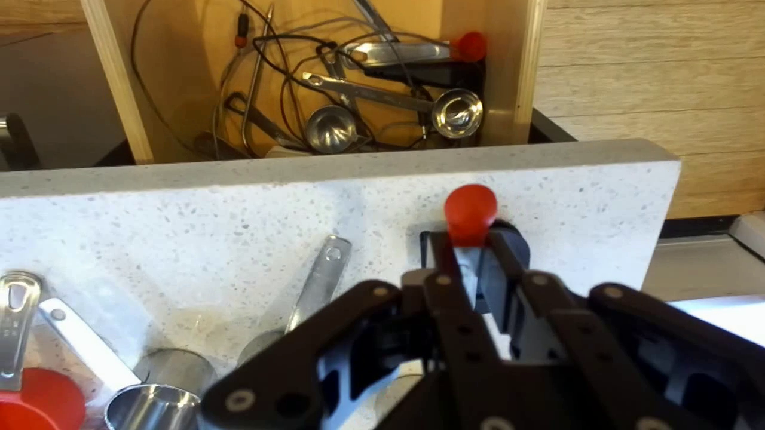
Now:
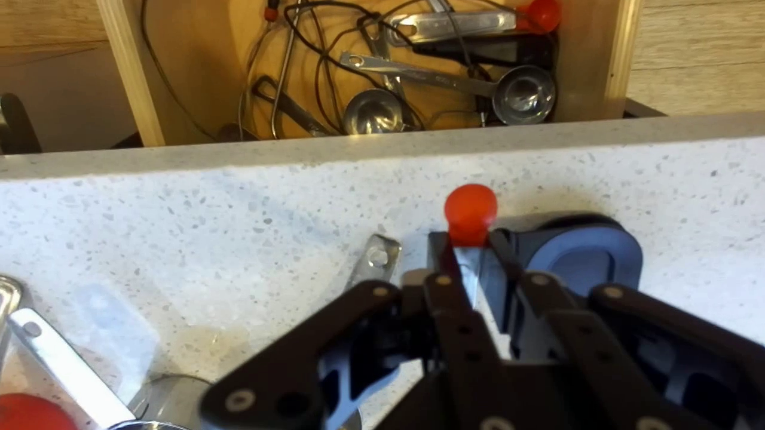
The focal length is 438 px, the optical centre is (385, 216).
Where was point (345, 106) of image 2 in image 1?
[307, 118]
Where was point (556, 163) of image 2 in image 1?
[466, 182]
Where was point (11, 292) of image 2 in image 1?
[32, 285]
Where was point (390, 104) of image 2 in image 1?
[345, 119]
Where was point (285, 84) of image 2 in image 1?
[254, 98]
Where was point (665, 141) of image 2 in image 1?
[545, 166]
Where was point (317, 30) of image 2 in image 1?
[281, 54]
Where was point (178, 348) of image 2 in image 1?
[171, 327]
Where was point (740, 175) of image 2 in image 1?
[600, 190]
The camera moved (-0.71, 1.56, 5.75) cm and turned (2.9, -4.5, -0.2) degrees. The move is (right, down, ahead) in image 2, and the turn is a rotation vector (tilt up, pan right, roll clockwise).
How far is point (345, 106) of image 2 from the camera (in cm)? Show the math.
Match in image 1: (307, 118)
Lens distortion: small
Corrected for the turn = (307, 118) rotated by (-2.9, 4.5, 0.2) degrees = (343, 142)
Disparity in y = 142 - 106 = 36 px
Pixels from centre = 142 - 216 = -74 px
Depth = (focal length × move down - pixels from centre × move ahead) / disparity = (438 × 1.56 - (-74) × 5.75) / 36 = (683.28 - (-425.5)) / 36 = 1108.78 / 36 = 30.8 cm
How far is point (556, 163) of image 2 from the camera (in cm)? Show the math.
Match in image 1: (466, 182)
Lens distortion: small
Corrected for the turn = (466, 182) rotated by (-2.9, 4.5, 0.2) degrees = (502, 204)
Disparity in x = 502 - 556 = -54 px
Pixels from centre = 502 - 385 = 117 px
Depth = (focal length × move right - pixels from centre × move ahead) / disparity = (438 × (-0.71) - 117 × 5.75) / (-54) = (-310.98 - 672.75) / (-54) = -983.73 / (-54) = 18.2 cm
